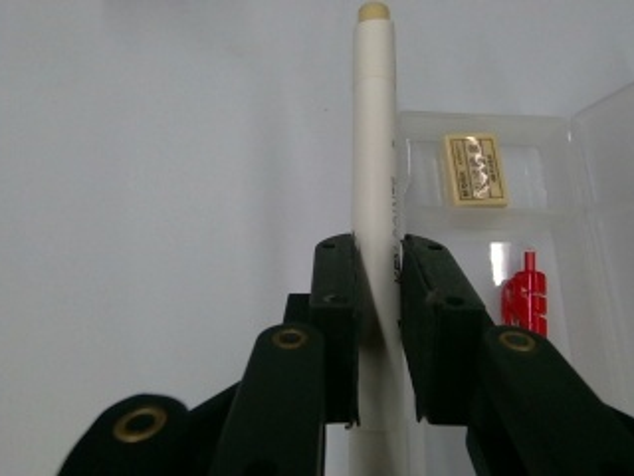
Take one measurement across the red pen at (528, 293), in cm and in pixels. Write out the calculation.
Real span ≈ 1.5 cm
Edges: (502, 293), (543, 293)
Span in the image = 543 − 502 = 41 px
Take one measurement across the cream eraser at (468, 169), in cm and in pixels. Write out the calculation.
Real span ≈ 2.3 cm
Edges: (446, 169), (502, 169)
Span in the image = 502 − 446 = 56 px
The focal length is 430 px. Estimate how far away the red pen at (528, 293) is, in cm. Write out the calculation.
Distance = focal length × real span / span in the image = 430 × 1.5 / 41 = 15.7 cm
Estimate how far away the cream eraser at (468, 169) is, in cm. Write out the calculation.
Distance = focal length × real span / span in the image = 430 × 2.3 / 56 = 17.7 cm
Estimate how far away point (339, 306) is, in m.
0.07
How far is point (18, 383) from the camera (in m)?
0.15
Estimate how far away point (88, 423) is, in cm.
15.1
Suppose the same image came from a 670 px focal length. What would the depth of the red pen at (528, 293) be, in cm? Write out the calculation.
Distance = focal length × real span / span in the image = 670 × 1.5 / 41 = 24.5 cm
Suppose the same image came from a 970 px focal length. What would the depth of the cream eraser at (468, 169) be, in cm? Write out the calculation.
Distance = focal length × real span / span in the image = 970 × 2.3 / 56 = 39.8 cm
